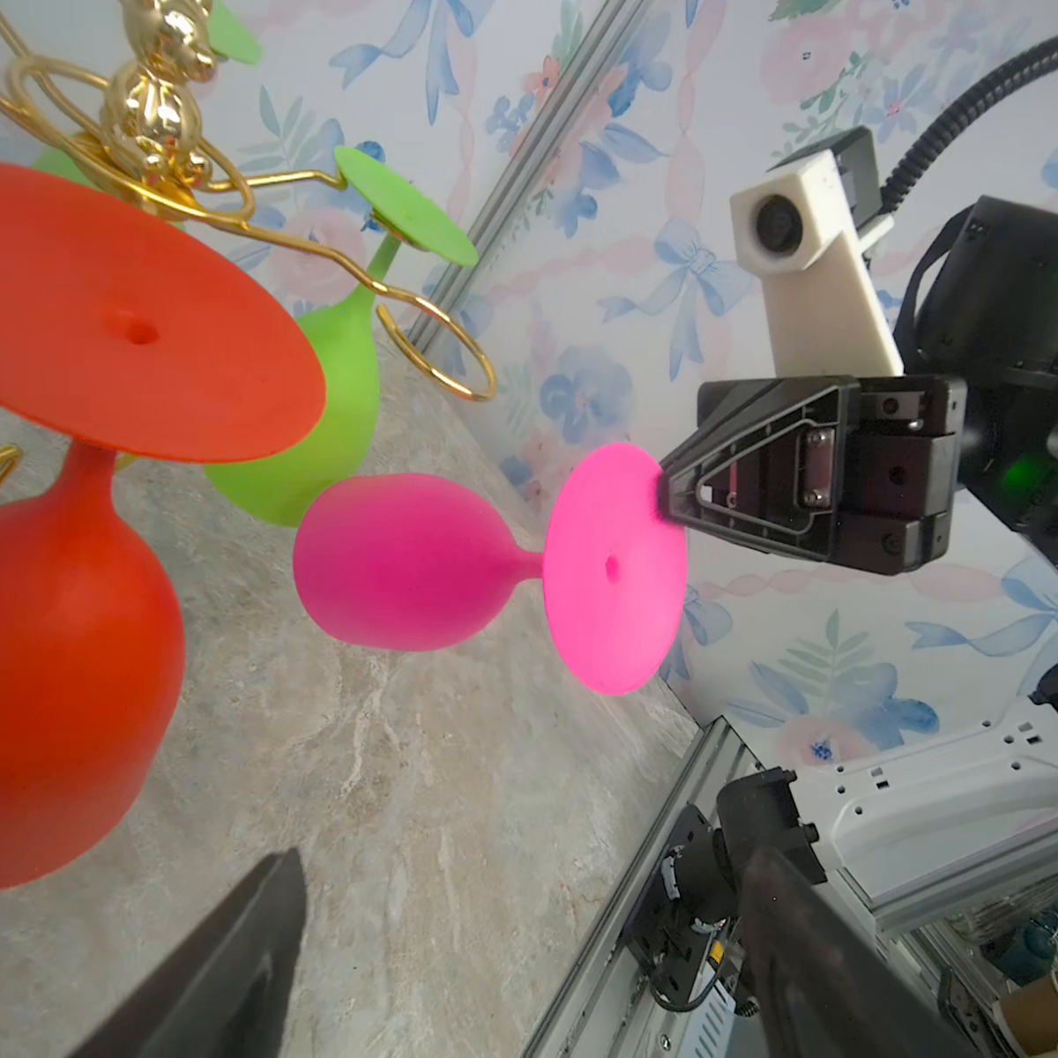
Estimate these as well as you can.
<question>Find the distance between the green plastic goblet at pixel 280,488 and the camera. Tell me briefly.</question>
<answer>Close to 322 mm.</answer>
